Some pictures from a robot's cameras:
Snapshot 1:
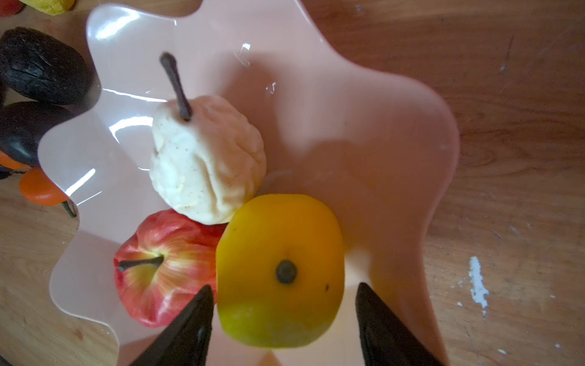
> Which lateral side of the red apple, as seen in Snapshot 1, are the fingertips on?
right
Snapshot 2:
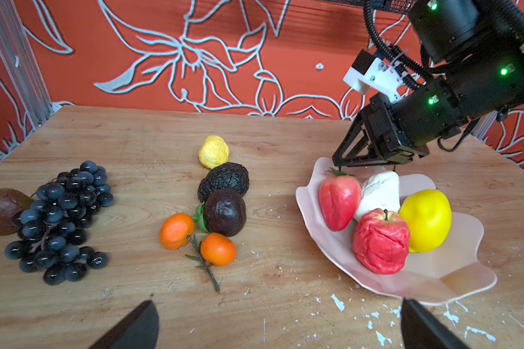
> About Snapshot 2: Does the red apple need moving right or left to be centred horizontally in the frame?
left
